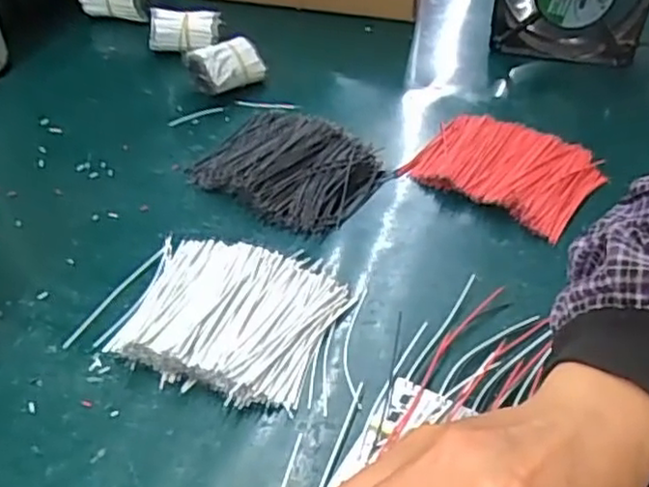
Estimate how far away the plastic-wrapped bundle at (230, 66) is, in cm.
50.3
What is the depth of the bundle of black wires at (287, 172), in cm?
44.6
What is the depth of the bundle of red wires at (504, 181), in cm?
46.3
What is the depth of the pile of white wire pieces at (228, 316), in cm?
35.6
